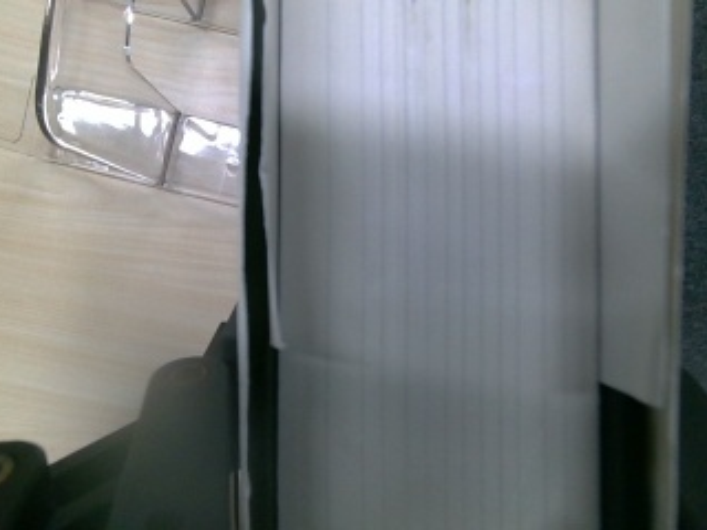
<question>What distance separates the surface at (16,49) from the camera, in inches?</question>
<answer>11.2 inches.</answer>
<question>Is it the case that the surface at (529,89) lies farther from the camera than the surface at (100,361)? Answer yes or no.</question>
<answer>No.</answer>
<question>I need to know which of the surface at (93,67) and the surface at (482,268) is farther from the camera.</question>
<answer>The surface at (93,67).</answer>
